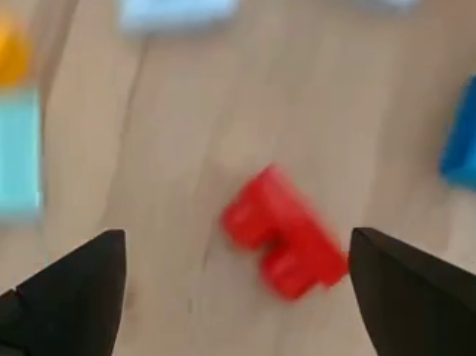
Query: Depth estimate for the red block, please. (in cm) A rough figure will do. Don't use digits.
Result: twenty-three centimetres
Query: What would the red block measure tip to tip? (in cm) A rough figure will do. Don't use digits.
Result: six centimetres
